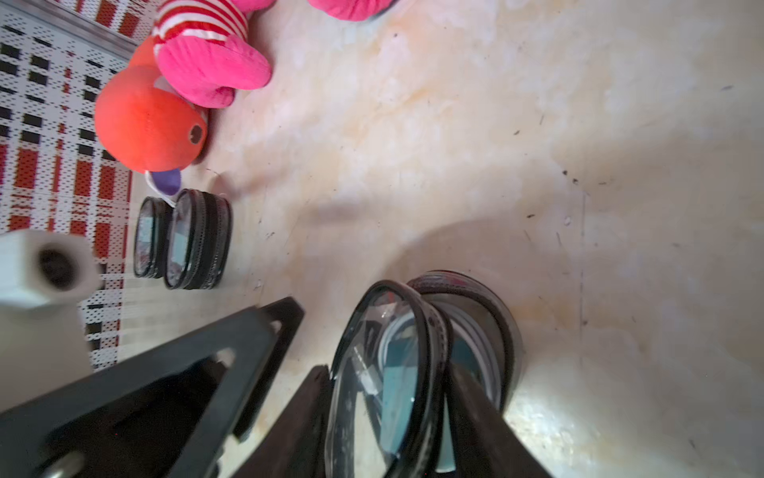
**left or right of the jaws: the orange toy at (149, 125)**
left

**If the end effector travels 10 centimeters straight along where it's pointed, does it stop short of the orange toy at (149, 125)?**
yes

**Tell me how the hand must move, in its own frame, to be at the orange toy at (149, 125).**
24.5 centimeters to the left, then 5.9 centimeters up, then 22.9 centimeters forward

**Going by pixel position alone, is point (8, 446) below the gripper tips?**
yes

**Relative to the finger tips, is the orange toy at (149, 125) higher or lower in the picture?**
higher

